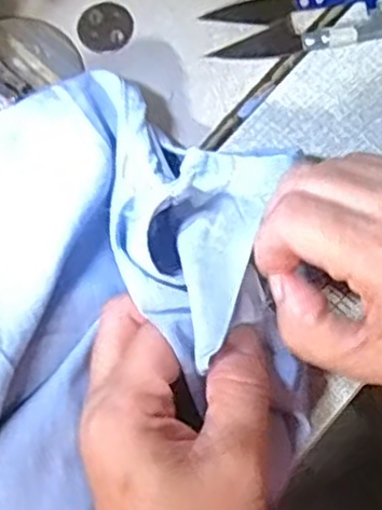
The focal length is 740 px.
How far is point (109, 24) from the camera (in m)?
0.332
